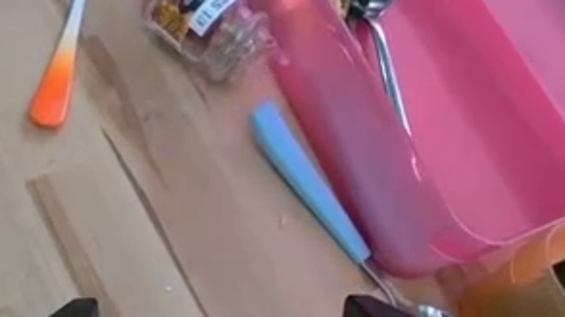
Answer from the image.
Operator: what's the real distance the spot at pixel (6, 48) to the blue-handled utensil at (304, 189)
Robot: 0.157 m
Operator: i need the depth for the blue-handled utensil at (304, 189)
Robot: 0.301 m
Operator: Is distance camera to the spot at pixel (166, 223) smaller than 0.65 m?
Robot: Yes
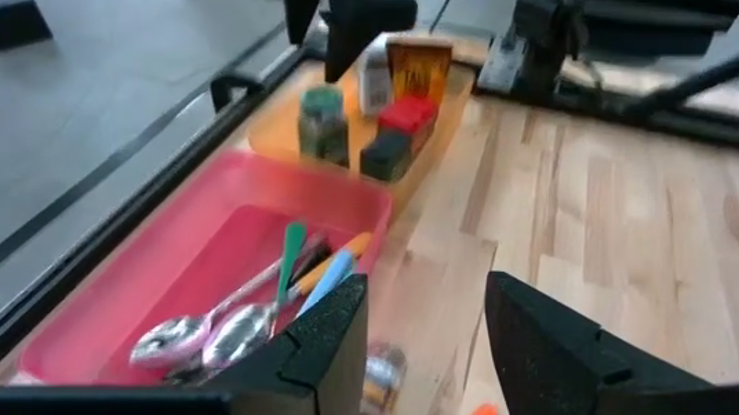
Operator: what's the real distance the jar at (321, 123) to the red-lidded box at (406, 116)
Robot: 0.091 m
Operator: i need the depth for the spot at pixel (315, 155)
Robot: 0.479 m
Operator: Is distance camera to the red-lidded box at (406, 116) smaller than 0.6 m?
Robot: Yes
